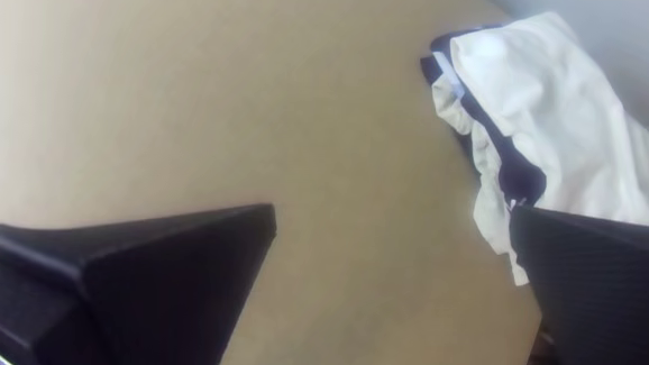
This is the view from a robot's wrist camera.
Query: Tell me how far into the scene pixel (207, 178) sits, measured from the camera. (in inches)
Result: 13.0 inches
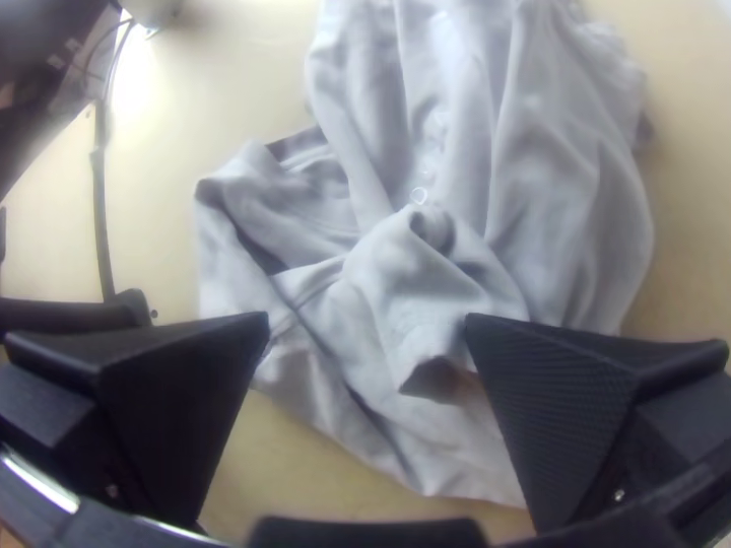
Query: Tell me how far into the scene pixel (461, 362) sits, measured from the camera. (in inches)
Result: 4.2 inches
